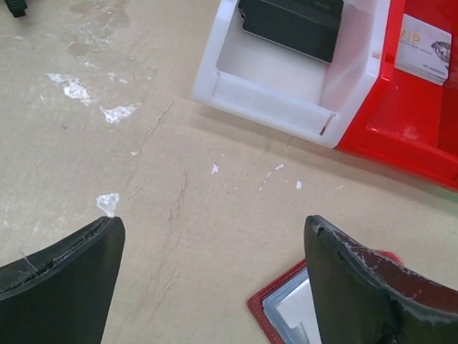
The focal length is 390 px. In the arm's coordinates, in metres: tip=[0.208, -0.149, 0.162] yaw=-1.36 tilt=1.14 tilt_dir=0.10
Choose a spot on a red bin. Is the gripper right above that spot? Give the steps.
Red bin: pixel (436, 129)
Going straight down, the gripper lands at: (172, 251)
Offset right in the picture ≈ 0.244 m
Offset up in the picture ≈ 0.116 m
Picture right, in the arm's axes = (cos(yaw), sin(yaw)) = (cos(-1.36), sin(-1.36)) = (0.209, -0.978)
Picture up, in the arm's axes = (-sin(yaw), cos(yaw)) = (0.978, 0.209)
Move = offset right × picture right + offset up × picture up = 0.244 × (0.209, -0.978) + 0.116 × (0.978, 0.209) = (0.164, -0.214) m
New position = tip + move = (0.208, -0.149) + (0.164, -0.214) = (0.372, -0.363) m
Distance to move = √(0.164² + (-0.214)²) = 0.270 m
Lined up (within 0.02 m)? 0.270 ≥ 0.02, so no
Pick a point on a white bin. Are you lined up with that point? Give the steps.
White bin: pixel (283, 95)
Going straight down, the gripper lands at: (172, 251)
Offset right in the picture ≈ 0.073 m
Offset up in the picture ≈ 0.112 m
Picture right, in the arm's axes = (cos(yaw), sin(yaw)) = (cos(-1.36), sin(-1.36)) = (0.209, -0.978)
Picture up, in the arm's axes = (-sin(yaw), cos(yaw)) = (0.978, 0.209)
Move = offset right × picture right + offset up × picture up = 0.073 × (0.209, -0.978) + 0.112 × (0.978, 0.209) = (0.125, -0.048) m
New position = tip + move = (0.208, -0.149) + (0.125, -0.048) = (0.333, -0.197) m
Distance to move = √(0.125² + (-0.048)²) = 0.134 m
Lined up (within 0.02 m)? 0.134 ≥ 0.02, so no
